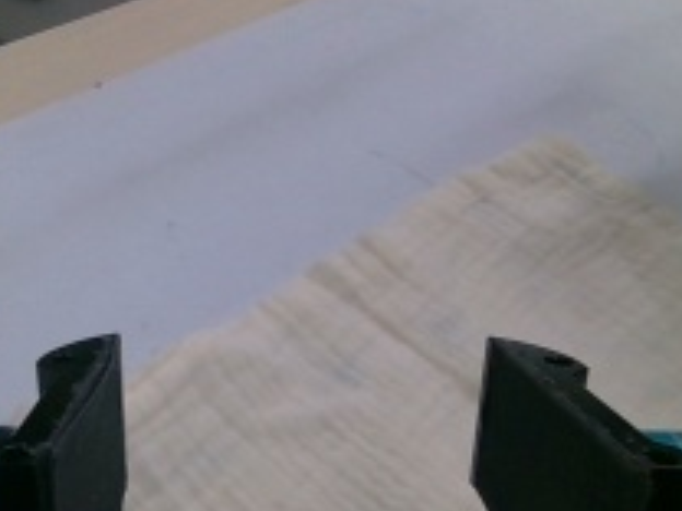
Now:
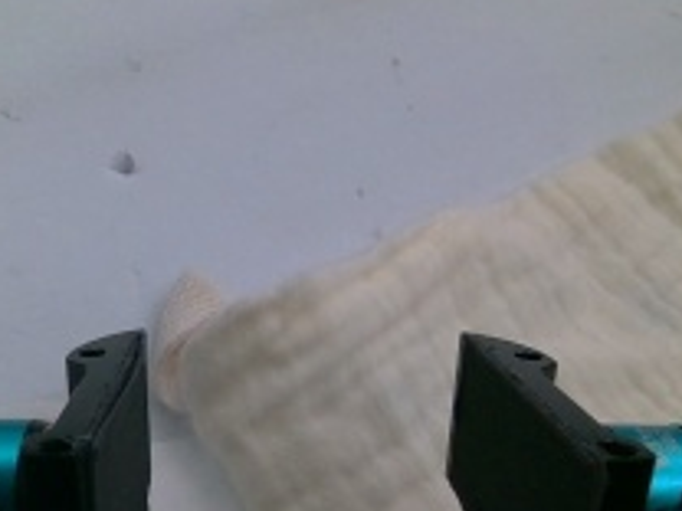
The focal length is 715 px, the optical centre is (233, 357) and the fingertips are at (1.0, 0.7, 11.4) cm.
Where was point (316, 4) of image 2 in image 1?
[113, 191]
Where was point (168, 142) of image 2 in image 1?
[10, 311]
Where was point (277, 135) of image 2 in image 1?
[83, 295]
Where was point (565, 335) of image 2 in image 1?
[282, 403]
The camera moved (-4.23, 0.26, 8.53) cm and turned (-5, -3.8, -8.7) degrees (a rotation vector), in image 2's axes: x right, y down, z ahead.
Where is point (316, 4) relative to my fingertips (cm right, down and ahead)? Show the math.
In image 1: (113, 191)
Lens distortion: small
Corrected for the turn = (113, 191) rotated by (5, 3.8, 8.7) degrees = (190, 112)
Parallax in x = 190 − 316 = -126 px
Pixels from centre = 190 − 233 = -43 px
Depth = (focal length × move right − pixels from centre × move ahead) ÷ parallax = (715 × (-4.23) − (-43) × 8.53) ÷ (-126) = (-3024.45 − (-366.79)) ÷ (-126) = -2657.66 ÷ (-126) = 21.1 cm
Right of the camera = (x − centre x) × depth ÷ focal length = (316 − 233) × 21.1 ÷ 715 = 2.4 cm
Down from the camera = (y − centre y) × depth ÷ focal length = (4 − 357) × 21.1 ÷ 715 = -10.4 cm
From the fingertips = (right, down, depth) − fingertips = (2.4, -10.4, 21.1) − (1.0, 0.7, 11.4) = (1.4, -11.1, 9.7) cm
If I closed now, would that point be between the fingertips? no
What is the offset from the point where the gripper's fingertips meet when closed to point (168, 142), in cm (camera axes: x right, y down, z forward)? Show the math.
In image 1: (10, 311)
Lens distortion: small
Corrected for the turn = (10, 311) rotated by (5, 3.8, 8.7) degrees = (73, 220)
Parallax in x = 73 − 168 = -95 px
Pixels from centre = 73 − 233 = -160 px
Depth = (focal length × move right − pixels from centre × move ahead) ÷ parallax = (715 × (-4.23) − (-160) × 8.53) ÷ (-95) = (-3024.45 − (-1364.8)) ÷ (-95) = -1659.65 ÷ (-95) = 17.5 cm
Right of the camera = (x − centre x) × depth ÷ focal length = (168 − 233) × 17.5 ÷ 715 = -1.6 cm
Down from the camera = (y − centre y) × depth ÷ focal length = (142 − 357) × 17.5 ÷ 715 = -5.3 cm
From the fingertips = (right, down, depth) − fingertips = (-1.6, -5.3, 17.5) − (1.0, 0.7, 11.4) = (-2.6, -6.0, 6.1) cm
If I closed now, would that point be between the fingertips? no
